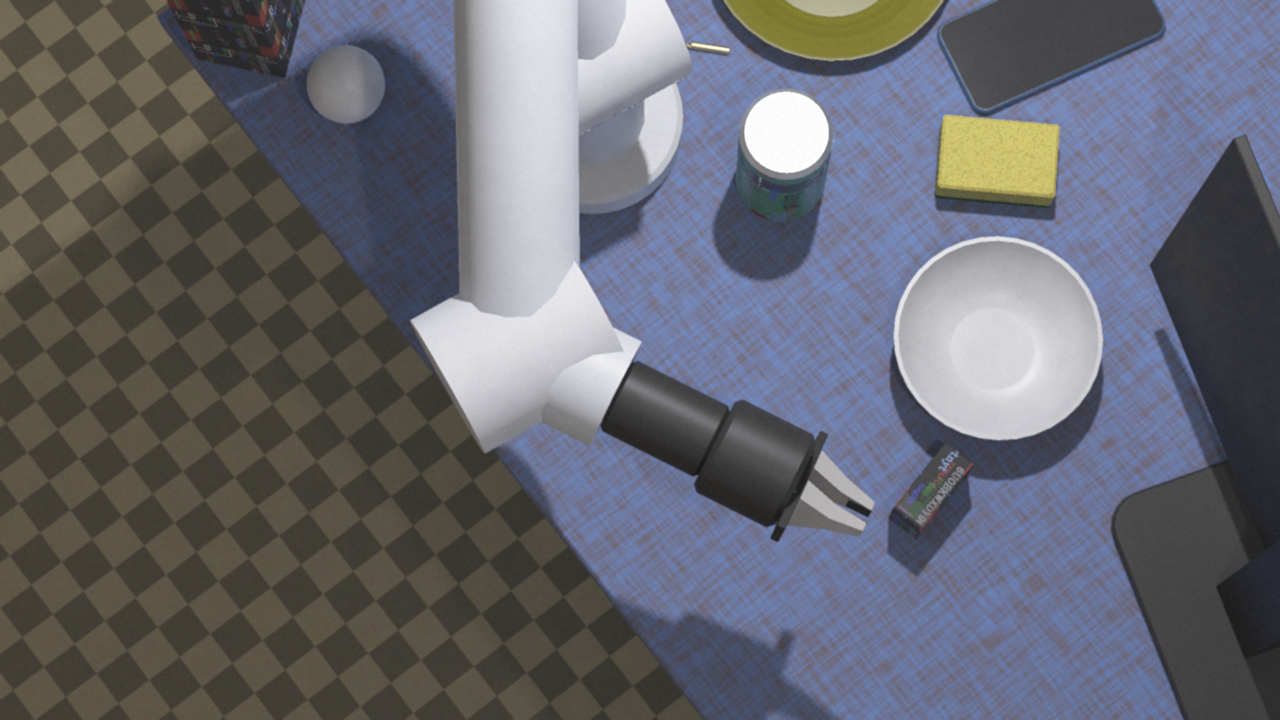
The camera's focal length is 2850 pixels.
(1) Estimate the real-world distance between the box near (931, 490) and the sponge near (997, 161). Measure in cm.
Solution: Roughly 25cm in a straight line.
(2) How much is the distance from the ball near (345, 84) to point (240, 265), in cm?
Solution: The distance is about 102cm.
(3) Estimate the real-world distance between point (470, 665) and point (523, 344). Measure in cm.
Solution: About 120cm apart.
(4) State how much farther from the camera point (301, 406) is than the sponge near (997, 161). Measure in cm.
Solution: Estimated 95cm.
